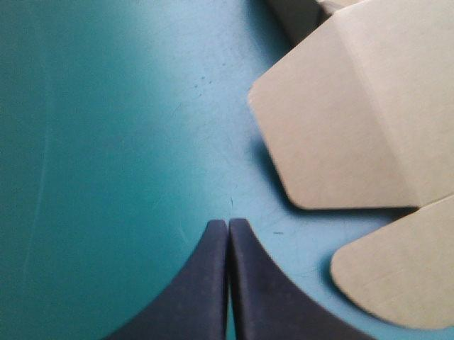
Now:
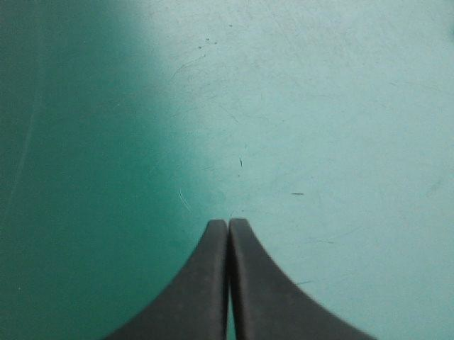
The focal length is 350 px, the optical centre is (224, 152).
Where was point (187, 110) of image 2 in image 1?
[185, 150]
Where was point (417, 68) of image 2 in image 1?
hidden
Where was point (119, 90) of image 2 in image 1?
[124, 126]
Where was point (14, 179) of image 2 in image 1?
[34, 211]
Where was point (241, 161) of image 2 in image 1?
[232, 201]
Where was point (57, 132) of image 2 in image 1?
[69, 166]
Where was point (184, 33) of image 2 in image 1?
[182, 70]
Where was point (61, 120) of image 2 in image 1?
[72, 155]
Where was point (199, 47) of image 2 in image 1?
[195, 86]
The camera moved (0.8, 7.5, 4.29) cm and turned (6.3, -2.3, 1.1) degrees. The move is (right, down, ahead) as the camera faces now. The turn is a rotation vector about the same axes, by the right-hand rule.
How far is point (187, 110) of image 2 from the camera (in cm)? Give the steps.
Same point in image 1: (185, 150)
Lens distortion: small
Without the rotation = (185, 150) rotated by (-6.3, 2.3, -1.1) degrees = (199, 189)
Disparity in y = 189 - 110 = 79 px
Pixels from centre = 189 - 152 = 37 px
Depth = (focal length * move down - pixels from centre * move ahead) / disparity = (350 * 7.5 - 37 * 4.29) / 79 = (2625 - 158.73) / 79 = 2466.27 / 79 = 31.2 cm
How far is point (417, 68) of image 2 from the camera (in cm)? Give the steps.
Same point in image 1: hidden, so can't triangulate
Estimated depth: about 31.0 cm
